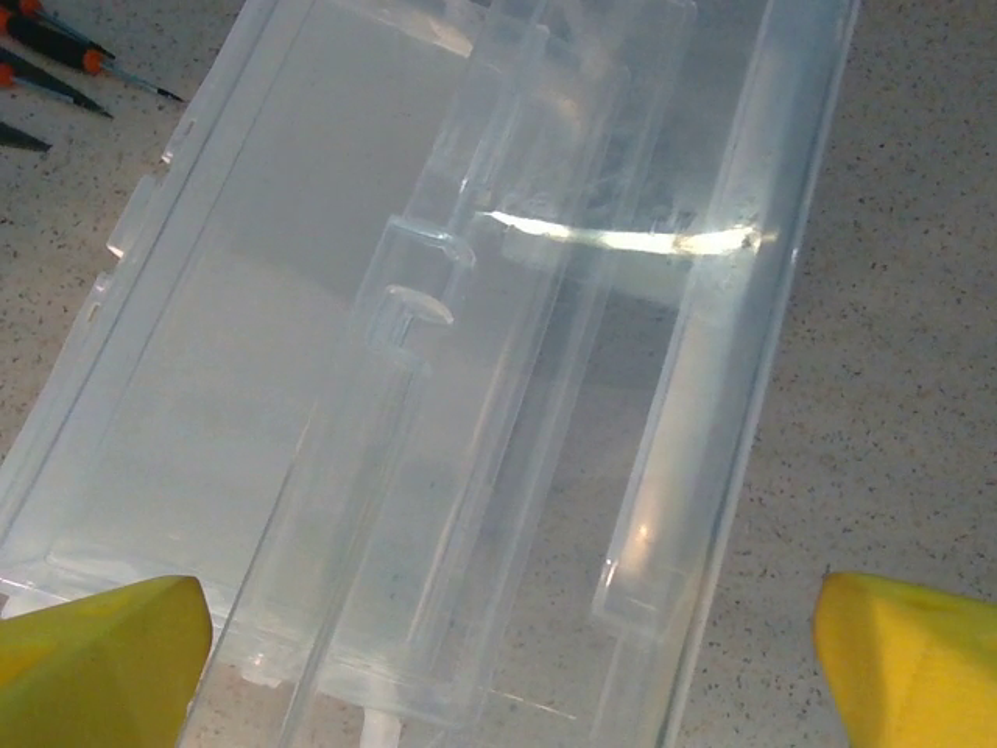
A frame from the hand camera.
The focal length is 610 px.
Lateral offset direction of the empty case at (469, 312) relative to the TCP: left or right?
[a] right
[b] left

[b] left

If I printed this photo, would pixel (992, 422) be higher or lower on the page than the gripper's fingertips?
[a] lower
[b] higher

[b] higher

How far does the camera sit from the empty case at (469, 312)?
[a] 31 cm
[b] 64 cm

[a] 31 cm

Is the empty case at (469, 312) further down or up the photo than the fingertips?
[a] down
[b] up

[b] up

